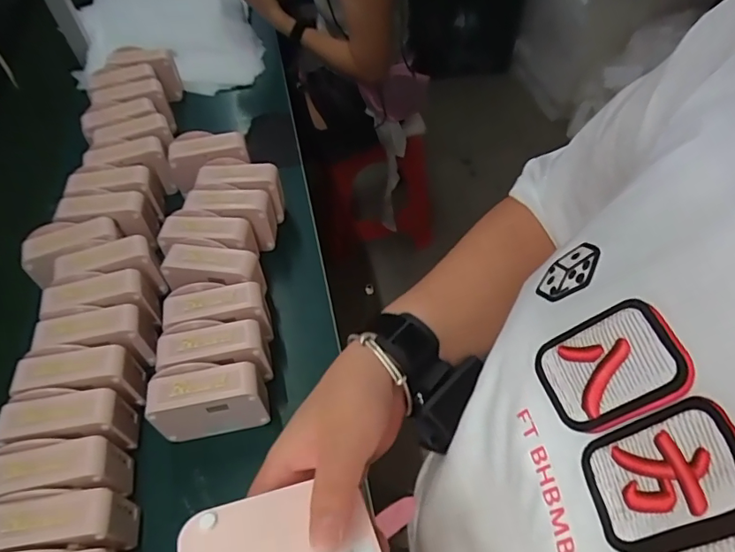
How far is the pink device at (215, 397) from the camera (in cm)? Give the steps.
Edges: (144, 414), (266, 390)
Actual span ≈ 15.1 cm
Span in pixels = √((266 - 144)² + (414 - 390)²) = 124 px
Focal length ≈ 500 px
Depth = focal length · actual span / span in pixels = 500 · 15.1 / 124 = 60.9 cm
